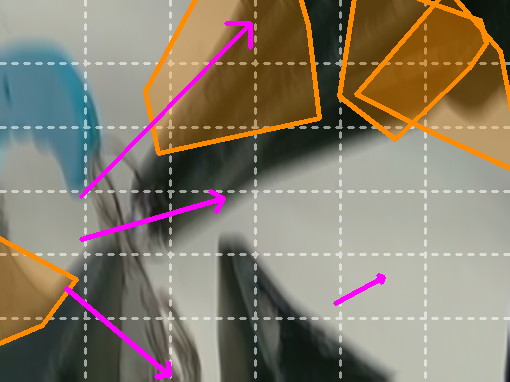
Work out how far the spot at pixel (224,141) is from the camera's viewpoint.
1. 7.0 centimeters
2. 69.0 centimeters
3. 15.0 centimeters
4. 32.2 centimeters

3

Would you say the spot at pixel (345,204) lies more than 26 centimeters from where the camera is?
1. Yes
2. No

1

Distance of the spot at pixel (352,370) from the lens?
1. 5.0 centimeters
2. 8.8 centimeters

2

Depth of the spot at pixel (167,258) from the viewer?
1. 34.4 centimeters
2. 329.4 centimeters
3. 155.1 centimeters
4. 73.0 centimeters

1

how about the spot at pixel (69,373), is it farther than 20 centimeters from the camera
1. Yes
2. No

2

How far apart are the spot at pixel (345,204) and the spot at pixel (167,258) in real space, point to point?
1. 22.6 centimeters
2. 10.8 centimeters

2

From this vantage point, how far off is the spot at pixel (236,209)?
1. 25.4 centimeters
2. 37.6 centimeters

2

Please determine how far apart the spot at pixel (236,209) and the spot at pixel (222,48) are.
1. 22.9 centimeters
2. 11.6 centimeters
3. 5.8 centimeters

1

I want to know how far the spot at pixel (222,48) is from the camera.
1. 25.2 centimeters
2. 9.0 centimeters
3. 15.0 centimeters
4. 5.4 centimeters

3

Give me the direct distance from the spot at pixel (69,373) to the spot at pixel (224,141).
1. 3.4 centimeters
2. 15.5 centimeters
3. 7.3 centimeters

3

